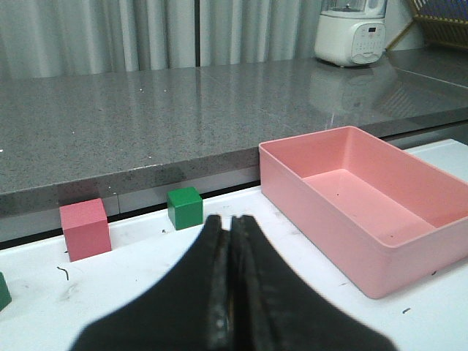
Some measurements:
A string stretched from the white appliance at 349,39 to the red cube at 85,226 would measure 1039 mm.
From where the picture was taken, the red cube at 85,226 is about 511 mm away.
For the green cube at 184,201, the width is 60 mm.
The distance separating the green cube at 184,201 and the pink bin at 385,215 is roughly 363 mm.
